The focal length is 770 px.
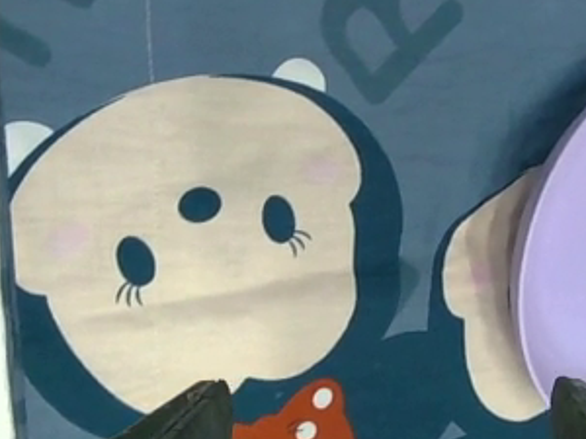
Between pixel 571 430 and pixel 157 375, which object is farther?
pixel 157 375

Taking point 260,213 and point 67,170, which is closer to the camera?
point 67,170

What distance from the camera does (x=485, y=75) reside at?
0.324 m

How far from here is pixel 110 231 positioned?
28.0 centimetres

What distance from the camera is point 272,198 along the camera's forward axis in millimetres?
299

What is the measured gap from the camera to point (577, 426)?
0.121 m

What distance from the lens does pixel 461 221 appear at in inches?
13.17

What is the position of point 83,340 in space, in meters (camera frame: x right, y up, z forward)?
(-0.076, -0.045, 0.284)

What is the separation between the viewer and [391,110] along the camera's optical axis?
0.312 meters

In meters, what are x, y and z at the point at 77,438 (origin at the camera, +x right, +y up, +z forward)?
(-0.081, -0.083, 0.290)

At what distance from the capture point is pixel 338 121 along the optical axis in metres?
0.304

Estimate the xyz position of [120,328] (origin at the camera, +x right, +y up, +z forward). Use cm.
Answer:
(-6.3, -4.1, 28.9)

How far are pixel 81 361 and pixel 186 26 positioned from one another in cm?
12.6

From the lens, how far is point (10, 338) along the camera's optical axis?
10.91 inches

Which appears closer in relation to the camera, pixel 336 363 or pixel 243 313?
pixel 243 313

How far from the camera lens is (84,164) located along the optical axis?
27.3 cm

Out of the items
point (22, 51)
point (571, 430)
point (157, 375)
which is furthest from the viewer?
point (157, 375)

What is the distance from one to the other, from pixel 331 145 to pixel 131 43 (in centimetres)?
8.2

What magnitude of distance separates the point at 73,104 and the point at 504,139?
179 millimetres

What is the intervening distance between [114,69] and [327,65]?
3.08 inches

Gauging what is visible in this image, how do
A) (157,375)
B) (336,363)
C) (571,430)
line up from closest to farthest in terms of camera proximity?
(571,430) < (157,375) < (336,363)

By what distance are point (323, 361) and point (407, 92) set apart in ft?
0.385

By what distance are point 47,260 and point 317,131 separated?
0.109m
